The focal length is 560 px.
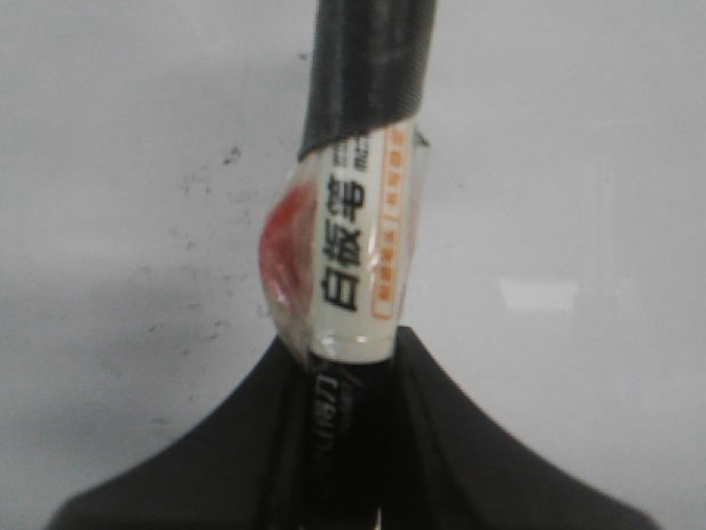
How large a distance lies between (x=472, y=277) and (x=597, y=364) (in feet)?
0.25

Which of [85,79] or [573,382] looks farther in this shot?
[573,382]

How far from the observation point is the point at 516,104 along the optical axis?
7.25 inches

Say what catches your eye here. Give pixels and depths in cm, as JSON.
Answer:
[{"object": "board", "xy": [577, 161], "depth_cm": 19.6}, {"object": "whiteboard marker", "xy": [366, 251], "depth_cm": 9.4}]

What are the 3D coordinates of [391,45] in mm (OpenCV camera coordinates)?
(6, -33, 85)

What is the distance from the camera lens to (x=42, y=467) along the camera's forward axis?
28.1 cm

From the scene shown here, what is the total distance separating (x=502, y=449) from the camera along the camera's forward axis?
0.246 ft

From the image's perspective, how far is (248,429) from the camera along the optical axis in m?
0.08

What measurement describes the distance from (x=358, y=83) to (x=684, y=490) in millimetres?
312

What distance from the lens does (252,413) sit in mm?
83

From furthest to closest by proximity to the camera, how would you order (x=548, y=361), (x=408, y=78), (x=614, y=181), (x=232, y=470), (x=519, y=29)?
(x=548, y=361), (x=614, y=181), (x=519, y=29), (x=408, y=78), (x=232, y=470)

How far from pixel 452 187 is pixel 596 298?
81 millimetres

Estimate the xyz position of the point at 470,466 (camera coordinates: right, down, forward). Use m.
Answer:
(0.014, 0.024, 0.069)

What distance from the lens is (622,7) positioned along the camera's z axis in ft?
0.55

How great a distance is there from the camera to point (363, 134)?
8.9 cm

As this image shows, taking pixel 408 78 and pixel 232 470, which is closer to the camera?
pixel 232 470

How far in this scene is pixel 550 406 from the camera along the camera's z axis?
10.45 inches

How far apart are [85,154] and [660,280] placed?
22.0 cm
